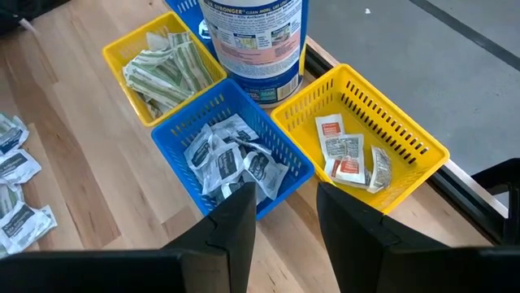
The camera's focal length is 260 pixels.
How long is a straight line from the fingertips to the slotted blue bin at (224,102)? Approximately 23.9 cm.
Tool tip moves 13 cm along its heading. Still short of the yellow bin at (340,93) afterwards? yes
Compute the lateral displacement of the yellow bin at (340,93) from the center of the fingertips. My estimate is 8.6 cm right.
